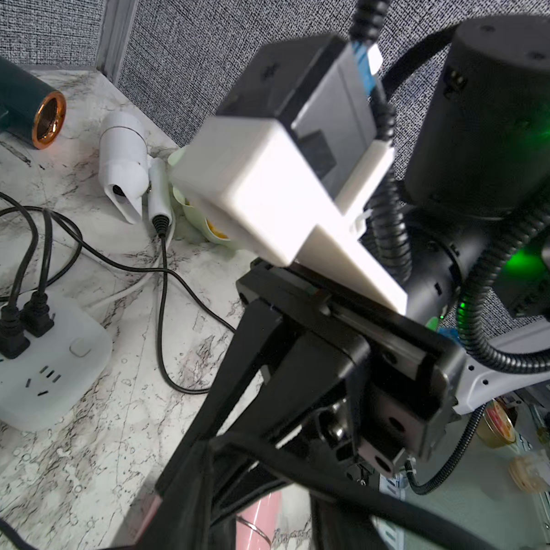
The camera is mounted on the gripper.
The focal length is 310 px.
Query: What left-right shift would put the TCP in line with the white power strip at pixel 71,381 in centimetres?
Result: Left by 15.6 centimeters
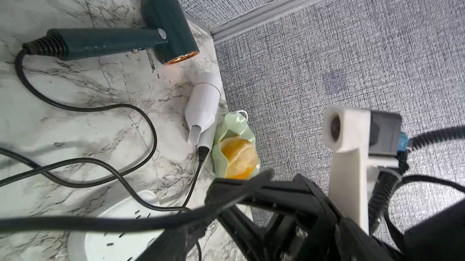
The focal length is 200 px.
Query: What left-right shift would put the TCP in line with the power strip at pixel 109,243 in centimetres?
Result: Left by 16.4 centimeters
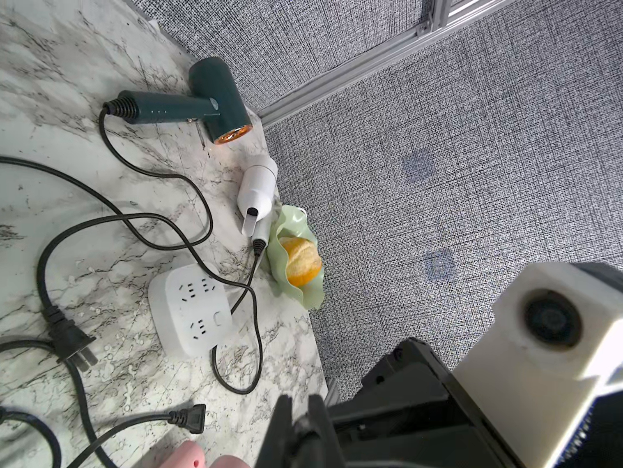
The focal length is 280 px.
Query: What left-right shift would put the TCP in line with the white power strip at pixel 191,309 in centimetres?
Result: Left by 11.5 centimeters
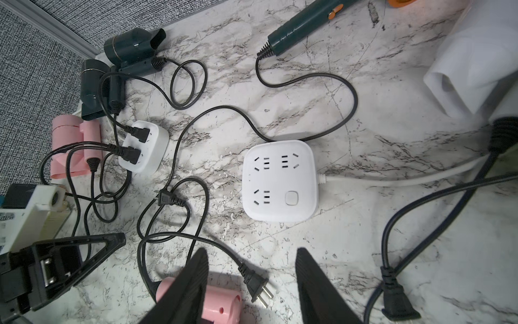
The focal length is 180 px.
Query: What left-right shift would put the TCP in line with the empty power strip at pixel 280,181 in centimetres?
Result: Right by 3.5 centimeters
